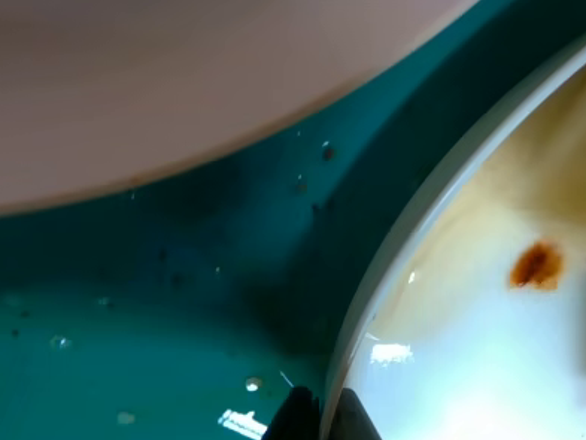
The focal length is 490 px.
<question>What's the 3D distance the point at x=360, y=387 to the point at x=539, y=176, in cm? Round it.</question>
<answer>As the crow flies, the point at x=360, y=387 to the point at x=539, y=176 is 6cm.</answer>
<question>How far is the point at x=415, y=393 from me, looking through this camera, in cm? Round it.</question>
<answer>The distance from the camera to the point at x=415, y=393 is 11cm.</answer>
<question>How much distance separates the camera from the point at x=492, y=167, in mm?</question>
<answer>Relative to the camera, the point at x=492, y=167 sits at a depth of 90mm.</answer>
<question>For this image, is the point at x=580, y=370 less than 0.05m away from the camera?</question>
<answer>nope</answer>
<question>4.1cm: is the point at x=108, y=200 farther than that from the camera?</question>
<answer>yep</answer>
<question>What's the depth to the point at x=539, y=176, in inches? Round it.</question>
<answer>The camera is separated from the point at x=539, y=176 by 4in.</answer>
